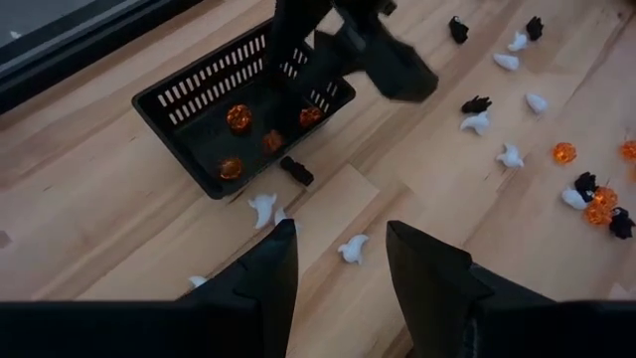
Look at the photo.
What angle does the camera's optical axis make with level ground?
around 68°
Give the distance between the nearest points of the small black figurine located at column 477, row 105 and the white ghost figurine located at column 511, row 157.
around 4.4 centimeters
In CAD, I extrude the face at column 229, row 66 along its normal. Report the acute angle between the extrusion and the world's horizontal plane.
around 10°
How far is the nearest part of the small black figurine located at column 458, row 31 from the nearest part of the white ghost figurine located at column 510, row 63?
around 4.0 centimeters
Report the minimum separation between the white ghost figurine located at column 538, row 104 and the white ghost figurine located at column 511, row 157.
around 6.8 centimeters
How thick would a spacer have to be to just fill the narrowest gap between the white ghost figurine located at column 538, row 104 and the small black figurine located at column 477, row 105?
around 5.4 centimeters
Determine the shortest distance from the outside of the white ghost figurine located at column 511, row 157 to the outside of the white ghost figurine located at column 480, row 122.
around 2.6 centimeters
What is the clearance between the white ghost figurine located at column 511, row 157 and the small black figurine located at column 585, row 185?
around 6.4 centimeters
